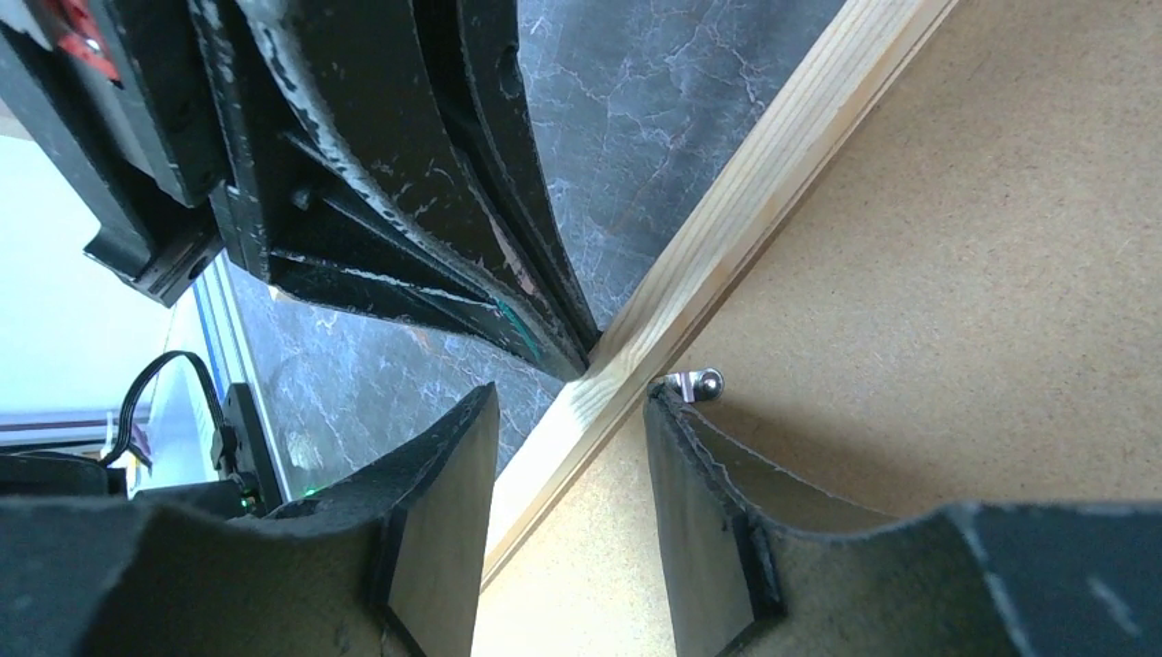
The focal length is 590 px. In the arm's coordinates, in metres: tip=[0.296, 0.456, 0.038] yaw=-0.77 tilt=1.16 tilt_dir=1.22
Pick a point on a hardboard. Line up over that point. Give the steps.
Hardboard: at (929, 341)
Spot straight below the gripper: (610, 396)
Gap right in the picture ≈ 0.077 m
Gap up in the picture ≈ 0.011 m
Picture right, in the arm's axes = (cos(yaw), sin(yaw)) = (cos(-0.77), sin(-0.77)) = (0.718, -0.696)
Picture up, in the arm's axes = (-sin(yaw), cos(yaw)) = (0.696, 0.718)
Move = gap right · picture right + gap up · picture up = 0.077 · (0.718, -0.696) + 0.011 · (0.696, 0.718) = (0.063, -0.046) m
Target = tip + move = (0.296, 0.456) + (0.063, -0.046) = (0.359, 0.410) m
Length of the move = √(0.063² + (-0.046)²) = 0.078 m
Lined up to begin with (within 0.02 m)? 0.078 ≥ 0.02, so no
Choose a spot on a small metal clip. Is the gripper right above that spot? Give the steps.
Small metal clip: at (699, 383)
Spot straight below the gripper: (610, 396)
Gap right in the picture ≈ 0.026 m
Gap up in the picture ≈ 0.003 m
Picture right, in the arm's axes = (cos(yaw), sin(yaw)) = (cos(-0.77), sin(-0.77)) = (0.718, -0.696)
Picture up, in the arm's axes = (-sin(yaw), cos(yaw)) = (0.696, 0.718)
Move = gap right · picture right + gap up · picture up = 0.026 · (0.718, -0.696) + 0.003 · (0.696, 0.718) = (0.021, -0.016) m
Target = tip + move = (0.296, 0.456) + (0.021, -0.016) = (0.317, 0.440) m
Length of the move = √(0.021² + (-0.016)²) = 0.026 m
Lined up (within 0.02 m)? 0.026 ≥ 0.02, so no
